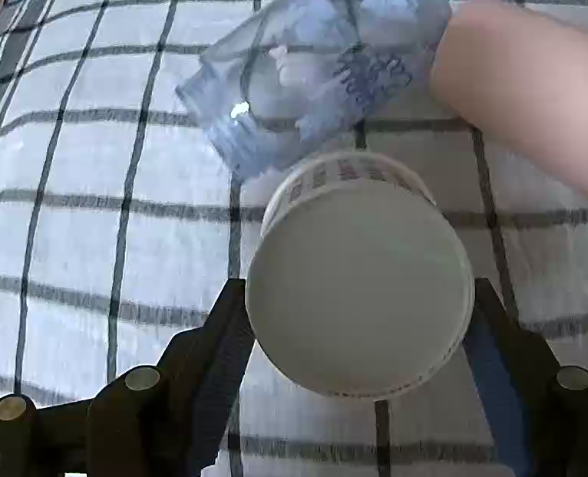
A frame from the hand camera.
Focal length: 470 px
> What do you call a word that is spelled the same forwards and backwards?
A word that reads the same in both directions is called a palindrome.
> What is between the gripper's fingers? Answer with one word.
Cup
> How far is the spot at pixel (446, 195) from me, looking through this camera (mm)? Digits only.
209
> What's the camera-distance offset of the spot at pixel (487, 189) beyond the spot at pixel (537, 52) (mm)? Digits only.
45
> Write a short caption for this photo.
Robot gripper above a checked cloth
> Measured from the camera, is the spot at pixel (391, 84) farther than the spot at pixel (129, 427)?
yes
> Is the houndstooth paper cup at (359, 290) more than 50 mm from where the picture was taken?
yes
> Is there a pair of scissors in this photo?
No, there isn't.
